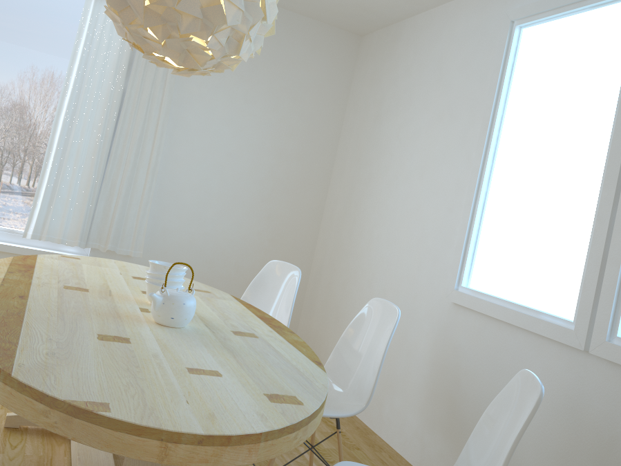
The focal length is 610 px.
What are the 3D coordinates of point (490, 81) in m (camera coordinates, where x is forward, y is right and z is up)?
(3.30, 0.99, 0.83)

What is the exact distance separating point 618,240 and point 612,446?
0.76 m

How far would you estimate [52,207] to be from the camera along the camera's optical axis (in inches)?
162

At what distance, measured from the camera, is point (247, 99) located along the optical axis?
4.65 m

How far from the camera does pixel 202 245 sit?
4.66m

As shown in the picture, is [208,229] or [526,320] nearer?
[526,320]

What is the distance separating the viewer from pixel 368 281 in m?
4.13

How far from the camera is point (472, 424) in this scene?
2982 millimetres

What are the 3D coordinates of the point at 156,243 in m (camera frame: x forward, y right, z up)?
(4.52, -1.13, -0.07)

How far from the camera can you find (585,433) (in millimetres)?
2407

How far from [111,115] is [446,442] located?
9.73ft

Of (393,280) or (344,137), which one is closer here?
(393,280)

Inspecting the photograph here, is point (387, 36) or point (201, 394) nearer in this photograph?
point (201, 394)

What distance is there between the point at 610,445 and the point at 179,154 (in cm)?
331

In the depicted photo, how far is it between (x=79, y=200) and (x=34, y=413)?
3.13 meters

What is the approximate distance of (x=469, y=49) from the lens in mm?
3533

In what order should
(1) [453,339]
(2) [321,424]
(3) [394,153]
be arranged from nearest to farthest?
1. (1) [453,339]
2. (2) [321,424]
3. (3) [394,153]

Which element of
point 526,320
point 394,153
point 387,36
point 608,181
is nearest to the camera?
point 608,181

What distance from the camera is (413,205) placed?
379 centimetres

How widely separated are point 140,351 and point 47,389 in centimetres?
42

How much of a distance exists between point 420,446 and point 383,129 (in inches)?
83.4

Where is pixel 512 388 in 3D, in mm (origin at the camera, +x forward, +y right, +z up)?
(1793, 581, -443)

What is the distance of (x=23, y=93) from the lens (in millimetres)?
4145
